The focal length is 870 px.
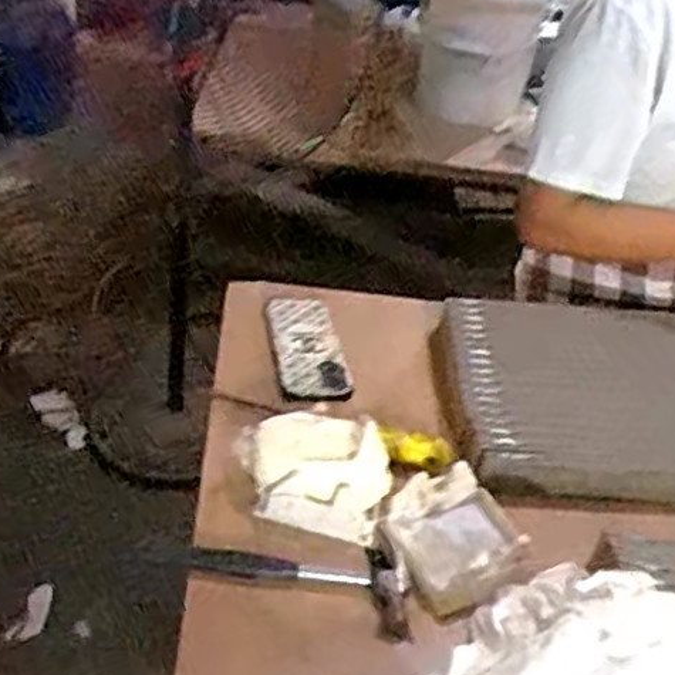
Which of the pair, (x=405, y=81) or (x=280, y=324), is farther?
(x=405, y=81)

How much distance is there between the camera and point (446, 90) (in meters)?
2.08

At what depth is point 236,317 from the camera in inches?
39.83

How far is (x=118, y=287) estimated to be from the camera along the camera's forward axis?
2249 millimetres

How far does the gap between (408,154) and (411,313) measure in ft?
3.53

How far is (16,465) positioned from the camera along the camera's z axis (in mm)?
1948

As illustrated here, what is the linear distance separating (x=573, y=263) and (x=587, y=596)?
0.57 meters

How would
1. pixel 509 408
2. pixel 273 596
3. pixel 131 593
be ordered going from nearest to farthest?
pixel 273 596
pixel 509 408
pixel 131 593

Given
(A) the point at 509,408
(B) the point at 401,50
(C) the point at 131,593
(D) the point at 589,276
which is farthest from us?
(B) the point at 401,50

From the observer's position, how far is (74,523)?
1.85m

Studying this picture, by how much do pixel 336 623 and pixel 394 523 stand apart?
0.383ft

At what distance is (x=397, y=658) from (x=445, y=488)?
16.1 cm

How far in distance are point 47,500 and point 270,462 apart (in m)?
1.27

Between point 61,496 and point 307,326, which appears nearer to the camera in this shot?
point 307,326

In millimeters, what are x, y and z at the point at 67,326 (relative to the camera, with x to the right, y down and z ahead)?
(-699, -29, 2213)

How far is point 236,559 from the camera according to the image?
28.29 inches

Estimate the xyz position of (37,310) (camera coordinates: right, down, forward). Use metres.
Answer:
(-0.794, -0.071, 2.260)

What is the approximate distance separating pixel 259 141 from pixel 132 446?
76.2cm

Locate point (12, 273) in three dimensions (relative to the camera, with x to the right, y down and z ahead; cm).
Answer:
(-88.2, -17.3, 231.2)

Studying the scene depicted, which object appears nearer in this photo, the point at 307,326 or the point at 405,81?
the point at 307,326

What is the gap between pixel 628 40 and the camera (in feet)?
3.20

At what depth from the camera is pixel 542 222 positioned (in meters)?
1.09

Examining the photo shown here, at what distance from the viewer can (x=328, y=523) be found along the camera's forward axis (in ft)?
2.52
